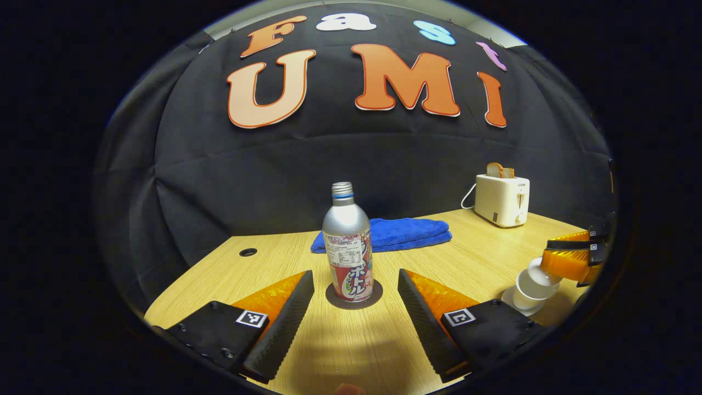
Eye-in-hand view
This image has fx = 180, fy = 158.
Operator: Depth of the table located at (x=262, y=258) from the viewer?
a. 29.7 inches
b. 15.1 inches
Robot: b. 15.1 inches
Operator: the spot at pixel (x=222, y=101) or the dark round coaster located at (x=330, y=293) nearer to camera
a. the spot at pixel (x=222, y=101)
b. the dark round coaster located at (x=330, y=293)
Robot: b. the dark round coaster located at (x=330, y=293)
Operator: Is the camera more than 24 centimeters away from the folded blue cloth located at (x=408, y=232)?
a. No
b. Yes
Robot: b. Yes
